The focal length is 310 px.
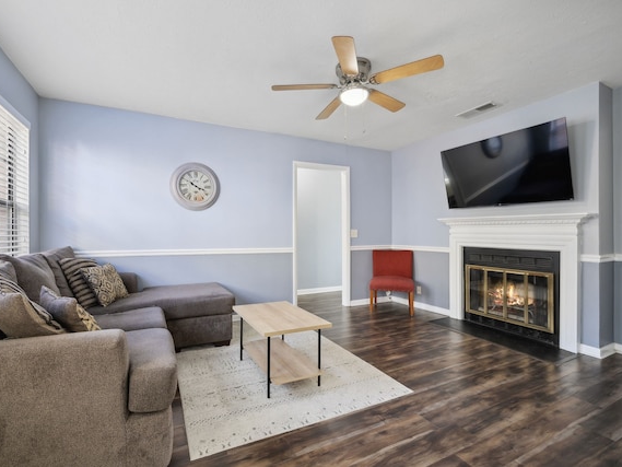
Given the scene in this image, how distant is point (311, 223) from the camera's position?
608cm

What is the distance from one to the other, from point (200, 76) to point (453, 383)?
3.31 meters

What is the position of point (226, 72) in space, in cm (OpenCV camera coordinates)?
(-74, -140, 266)

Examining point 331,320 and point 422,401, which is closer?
point 422,401

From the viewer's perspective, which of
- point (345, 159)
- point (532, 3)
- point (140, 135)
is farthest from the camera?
point (345, 159)

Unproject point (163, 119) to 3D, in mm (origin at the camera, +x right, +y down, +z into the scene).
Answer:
(-1799, -1382, 3677)

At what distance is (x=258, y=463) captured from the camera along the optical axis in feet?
5.08

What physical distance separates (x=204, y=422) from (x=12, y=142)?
2.88 m

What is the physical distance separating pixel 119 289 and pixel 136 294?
0.17 metres

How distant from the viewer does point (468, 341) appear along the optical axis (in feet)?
10.8

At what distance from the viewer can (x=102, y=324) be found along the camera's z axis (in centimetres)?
225

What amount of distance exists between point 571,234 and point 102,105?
5.06 metres

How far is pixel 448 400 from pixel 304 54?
2745 millimetres

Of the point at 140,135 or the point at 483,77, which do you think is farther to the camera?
the point at 140,135

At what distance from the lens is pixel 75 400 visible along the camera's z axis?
4.32ft

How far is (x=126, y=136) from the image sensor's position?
3.50 m

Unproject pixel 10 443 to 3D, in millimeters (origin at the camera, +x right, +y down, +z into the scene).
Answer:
(-1254, 874, 1238)

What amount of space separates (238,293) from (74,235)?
1982 mm

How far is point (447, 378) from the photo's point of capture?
2.47m

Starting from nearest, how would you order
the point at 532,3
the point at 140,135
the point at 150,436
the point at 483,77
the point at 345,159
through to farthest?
the point at 150,436
the point at 532,3
the point at 483,77
the point at 140,135
the point at 345,159

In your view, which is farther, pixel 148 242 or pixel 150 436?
pixel 148 242

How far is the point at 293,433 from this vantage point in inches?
70.3

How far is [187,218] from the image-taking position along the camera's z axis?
3.83 m
